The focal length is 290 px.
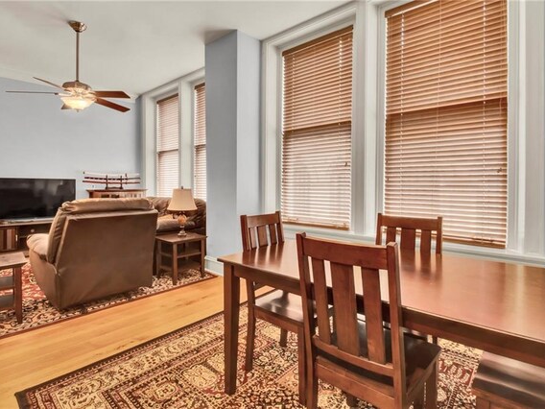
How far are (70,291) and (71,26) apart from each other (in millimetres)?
2973

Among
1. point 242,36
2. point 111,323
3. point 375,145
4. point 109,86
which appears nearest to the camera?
point 111,323

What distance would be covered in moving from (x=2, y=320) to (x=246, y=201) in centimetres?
248

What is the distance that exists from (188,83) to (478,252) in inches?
192

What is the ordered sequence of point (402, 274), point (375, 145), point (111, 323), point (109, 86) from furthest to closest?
point (109, 86)
point (375, 145)
point (111, 323)
point (402, 274)

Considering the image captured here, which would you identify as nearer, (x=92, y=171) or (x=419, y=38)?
(x=419, y=38)

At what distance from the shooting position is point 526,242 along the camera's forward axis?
6.74 feet

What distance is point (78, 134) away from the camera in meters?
5.49

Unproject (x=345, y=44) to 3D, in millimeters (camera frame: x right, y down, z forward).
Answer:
(784, -1704, 3098)

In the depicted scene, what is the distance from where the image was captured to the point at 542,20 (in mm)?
1955

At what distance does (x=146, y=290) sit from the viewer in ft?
10.6

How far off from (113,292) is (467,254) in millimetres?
3205

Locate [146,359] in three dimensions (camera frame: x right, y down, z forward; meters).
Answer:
(-0.84, 1.03, 1.95)

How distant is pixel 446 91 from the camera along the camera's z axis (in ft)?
8.17

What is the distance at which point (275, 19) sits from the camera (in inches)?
128

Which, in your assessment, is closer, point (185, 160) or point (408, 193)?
point (408, 193)

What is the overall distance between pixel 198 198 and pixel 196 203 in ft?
1.68

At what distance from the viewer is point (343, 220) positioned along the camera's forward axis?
3.17 m

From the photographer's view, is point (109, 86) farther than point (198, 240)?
Yes

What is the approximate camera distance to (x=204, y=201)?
15.4ft

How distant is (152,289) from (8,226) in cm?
300

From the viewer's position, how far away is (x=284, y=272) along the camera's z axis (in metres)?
1.35

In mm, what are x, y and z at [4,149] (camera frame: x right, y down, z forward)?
(-4301, -885, 4716)
